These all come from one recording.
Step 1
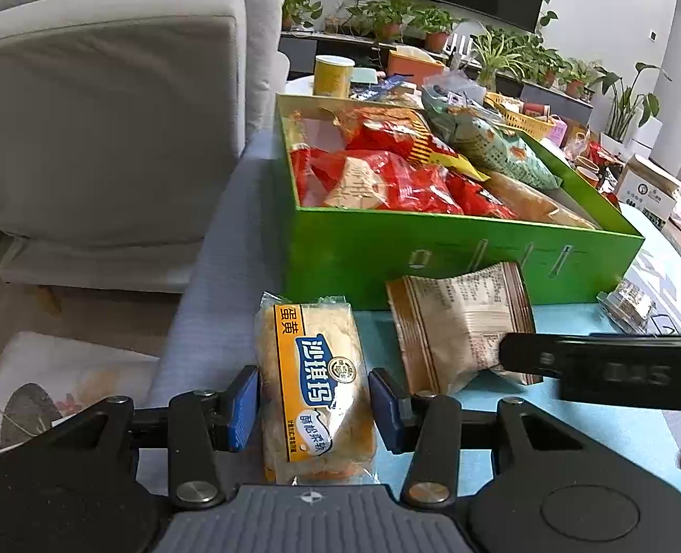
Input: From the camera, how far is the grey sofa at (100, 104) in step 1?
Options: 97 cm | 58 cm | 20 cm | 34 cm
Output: 34 cm
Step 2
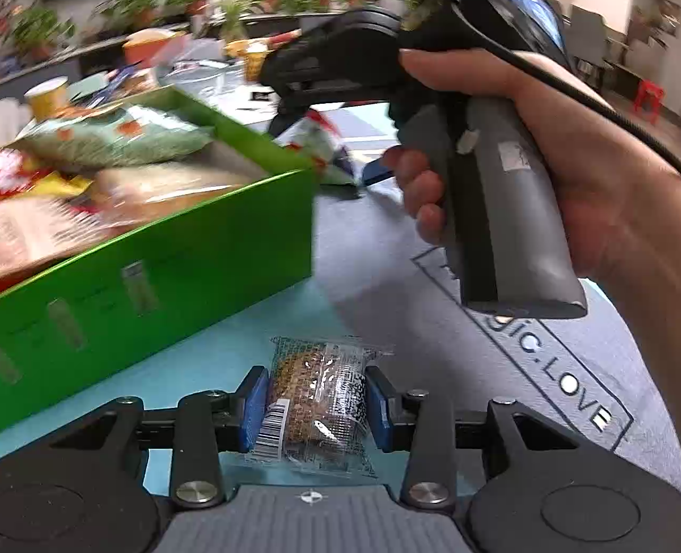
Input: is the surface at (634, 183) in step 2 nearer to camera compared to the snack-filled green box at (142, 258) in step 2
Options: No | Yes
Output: Yes
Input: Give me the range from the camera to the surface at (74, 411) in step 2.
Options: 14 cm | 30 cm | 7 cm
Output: 14 cm
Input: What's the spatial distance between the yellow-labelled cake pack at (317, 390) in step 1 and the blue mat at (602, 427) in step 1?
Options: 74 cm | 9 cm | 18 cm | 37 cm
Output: 18 cm
